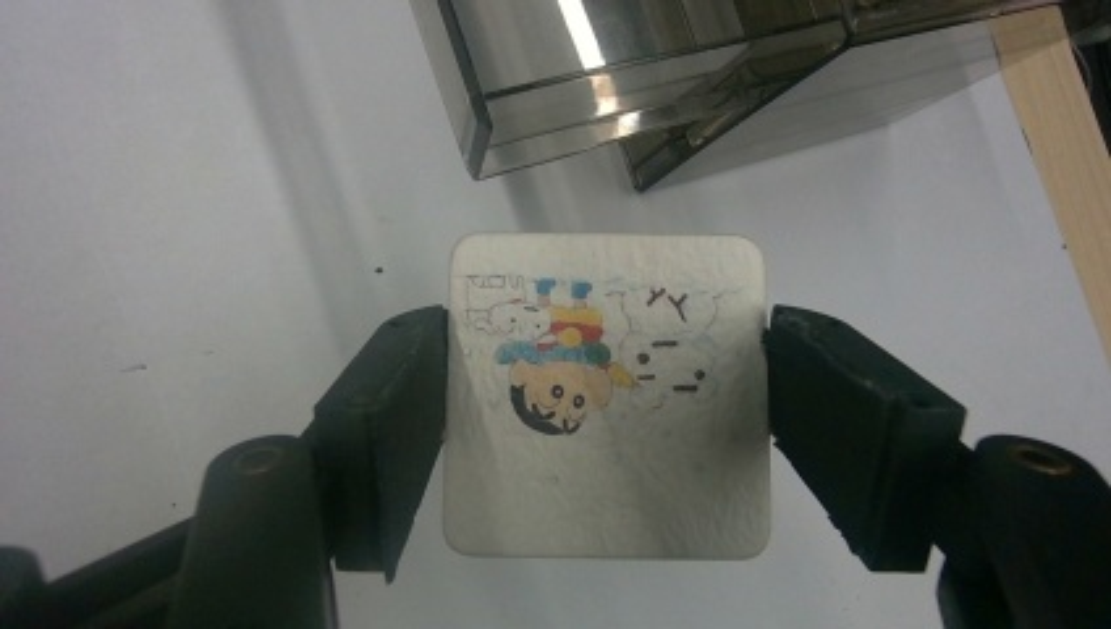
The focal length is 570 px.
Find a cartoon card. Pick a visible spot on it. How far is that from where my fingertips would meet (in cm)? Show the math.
Where the fingertips would meet: pixel (599, 346), depth ≈ 11.2 cm
Cartoon card: pixel (606, 441), depth ≈ 8.7 cm
Ahead = object depth - fingertip depth = 8.7 - 11.2 = -2.5 cm
Right of the fingertips ≈ -0.1 cm
Down from the fingertips ≈ 1.3 cm
Straight-line distance = √(ahead² + right² + down²) = √((-2.5)² + (-0.1)² + 1.3²) = 2.8 cm
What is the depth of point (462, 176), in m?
0.195
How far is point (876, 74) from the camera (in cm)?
14.8
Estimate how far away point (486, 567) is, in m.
0.184
